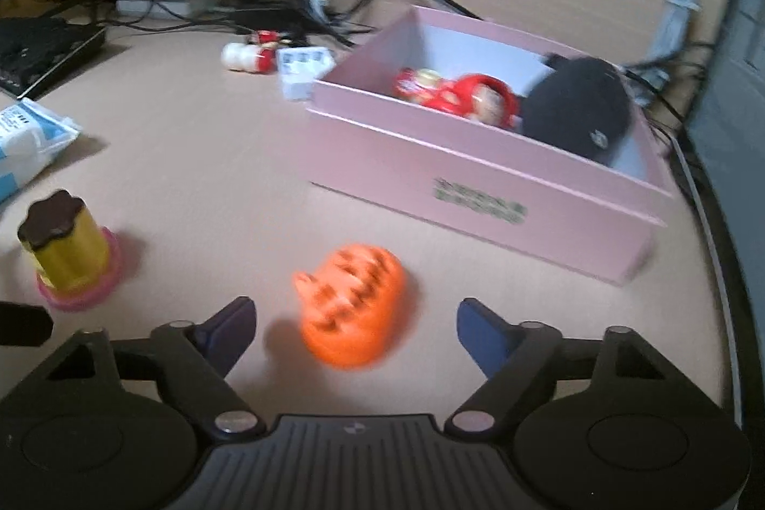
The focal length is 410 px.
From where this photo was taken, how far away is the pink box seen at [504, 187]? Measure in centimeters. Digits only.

18.6

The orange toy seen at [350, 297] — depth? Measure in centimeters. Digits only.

15.0

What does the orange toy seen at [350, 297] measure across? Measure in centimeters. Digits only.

3.9

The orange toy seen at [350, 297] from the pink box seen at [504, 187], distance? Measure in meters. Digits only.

0.093

